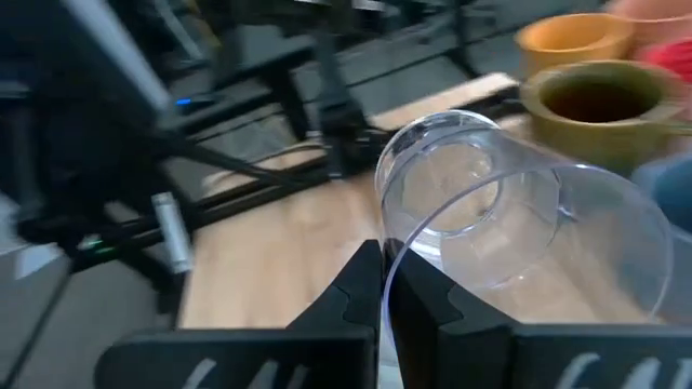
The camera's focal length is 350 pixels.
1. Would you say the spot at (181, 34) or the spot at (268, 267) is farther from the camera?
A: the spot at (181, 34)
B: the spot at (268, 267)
A
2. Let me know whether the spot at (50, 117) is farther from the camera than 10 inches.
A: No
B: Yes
B
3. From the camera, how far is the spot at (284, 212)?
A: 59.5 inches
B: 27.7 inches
B
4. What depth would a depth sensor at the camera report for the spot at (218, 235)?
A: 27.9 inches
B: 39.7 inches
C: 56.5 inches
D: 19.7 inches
A
